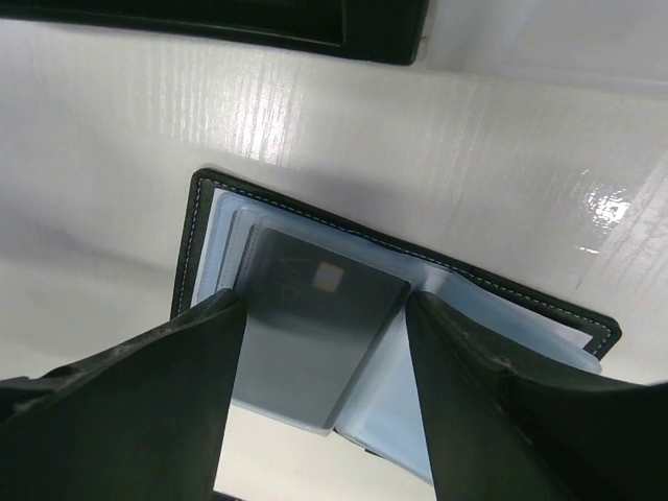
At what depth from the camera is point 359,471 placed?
0.704 feet

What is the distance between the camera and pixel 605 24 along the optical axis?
0.267 feet

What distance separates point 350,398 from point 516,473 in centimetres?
11.4

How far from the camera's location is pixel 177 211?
0.501 feet

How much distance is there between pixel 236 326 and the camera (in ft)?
0.45

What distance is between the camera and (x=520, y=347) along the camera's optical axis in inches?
3.56

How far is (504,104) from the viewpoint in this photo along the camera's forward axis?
116mm

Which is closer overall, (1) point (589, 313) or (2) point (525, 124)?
(2) point (525, 124)

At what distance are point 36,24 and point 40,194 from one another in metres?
0.06

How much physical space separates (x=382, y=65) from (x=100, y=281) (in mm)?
147

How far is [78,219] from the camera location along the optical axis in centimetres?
16.3

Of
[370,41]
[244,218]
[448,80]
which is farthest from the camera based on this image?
[244,218]

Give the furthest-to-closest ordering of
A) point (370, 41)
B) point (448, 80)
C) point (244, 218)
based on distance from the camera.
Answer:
1. point (244, 218)
2. point (448, 80)
3. point (370, 41)

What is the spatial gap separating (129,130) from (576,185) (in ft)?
0.48

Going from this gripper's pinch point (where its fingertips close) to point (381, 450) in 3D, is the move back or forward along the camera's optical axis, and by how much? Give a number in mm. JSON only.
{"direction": "forward", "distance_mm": 43}

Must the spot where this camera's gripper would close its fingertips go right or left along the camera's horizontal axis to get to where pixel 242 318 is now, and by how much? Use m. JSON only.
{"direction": "left", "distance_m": 0.029}

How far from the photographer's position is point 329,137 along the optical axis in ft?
0.42

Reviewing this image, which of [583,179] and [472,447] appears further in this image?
[583,179]

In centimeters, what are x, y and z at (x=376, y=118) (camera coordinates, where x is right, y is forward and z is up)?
(1.4, 12.4, 3.9)

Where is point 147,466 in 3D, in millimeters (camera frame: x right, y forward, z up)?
(-33, 73, -40)

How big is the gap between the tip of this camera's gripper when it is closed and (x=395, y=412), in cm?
6.6

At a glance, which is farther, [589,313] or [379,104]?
[589,313]

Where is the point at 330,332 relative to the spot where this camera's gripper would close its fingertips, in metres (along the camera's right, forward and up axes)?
(0.002, 0.007, -0.014)

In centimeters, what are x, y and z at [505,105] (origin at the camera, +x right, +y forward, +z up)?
(5.0, 11.6, 4.0)

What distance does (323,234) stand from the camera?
5.42 inches

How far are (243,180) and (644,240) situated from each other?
0.433 feet

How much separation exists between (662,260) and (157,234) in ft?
0.58
